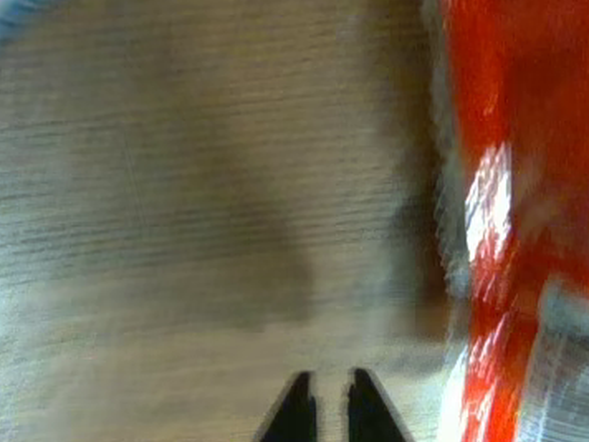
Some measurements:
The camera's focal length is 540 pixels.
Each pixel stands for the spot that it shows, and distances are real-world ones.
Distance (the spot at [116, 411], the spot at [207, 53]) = 7.7 cm
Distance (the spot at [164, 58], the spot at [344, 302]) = 5.5 cm
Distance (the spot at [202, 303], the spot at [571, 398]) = 7.5 cm
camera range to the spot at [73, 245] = 9.4 cm
